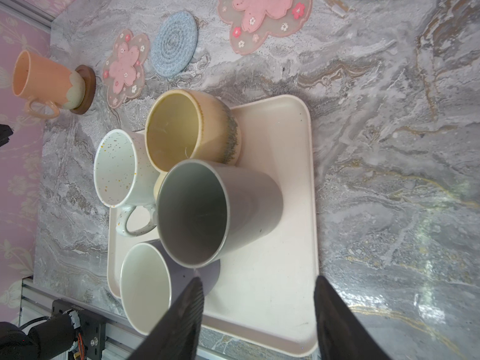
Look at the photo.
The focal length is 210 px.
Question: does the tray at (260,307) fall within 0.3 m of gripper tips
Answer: yes

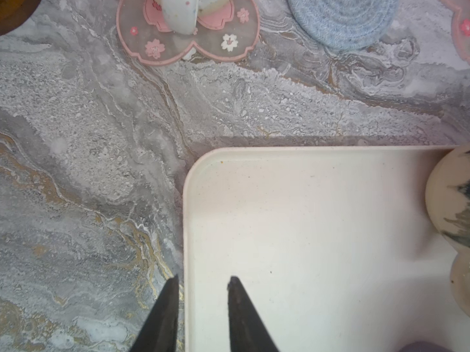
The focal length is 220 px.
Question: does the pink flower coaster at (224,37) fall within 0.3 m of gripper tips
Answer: yes

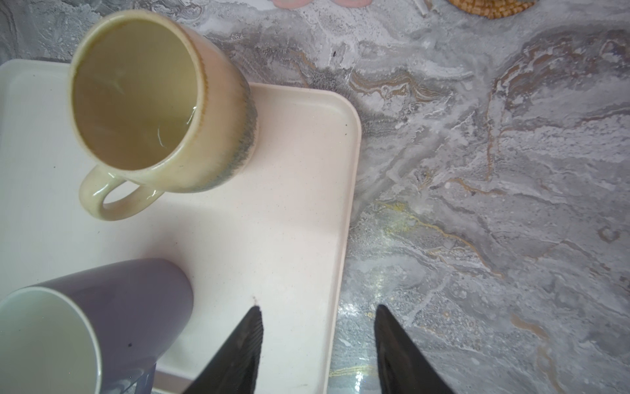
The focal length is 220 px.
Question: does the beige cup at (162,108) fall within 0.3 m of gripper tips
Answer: yes

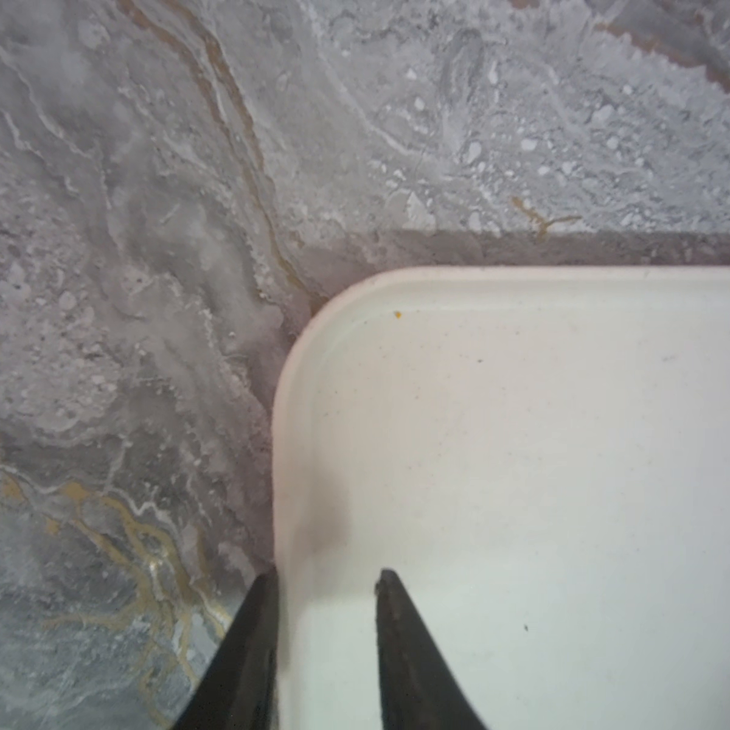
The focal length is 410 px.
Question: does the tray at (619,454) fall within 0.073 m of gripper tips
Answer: no

